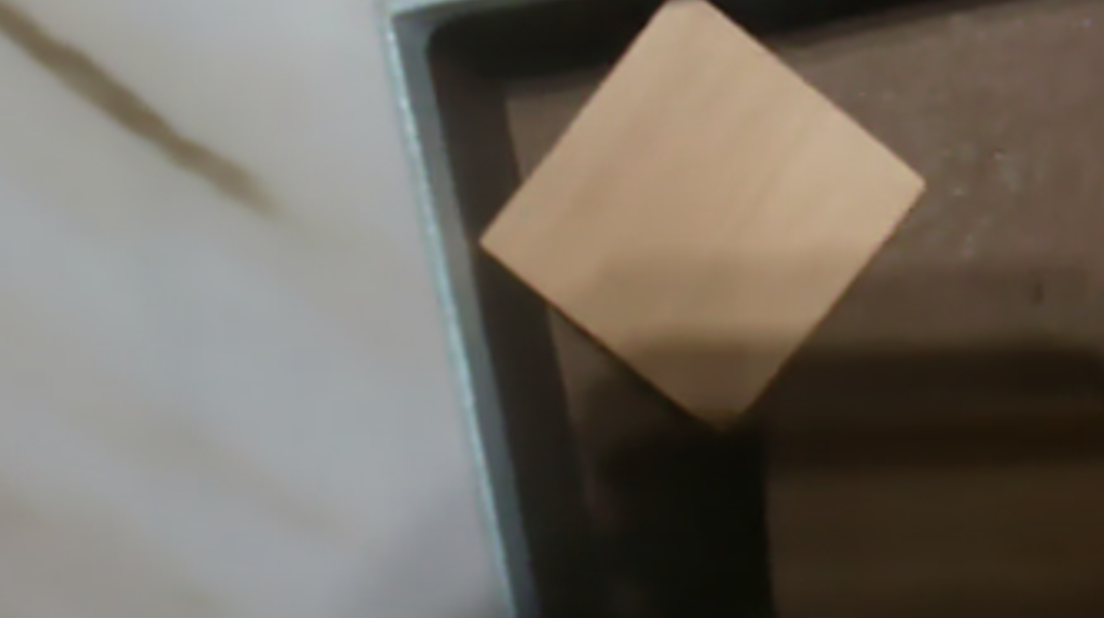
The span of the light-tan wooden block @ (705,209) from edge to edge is 4.7 cm.
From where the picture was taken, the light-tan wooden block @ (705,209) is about 22.3 cm away.
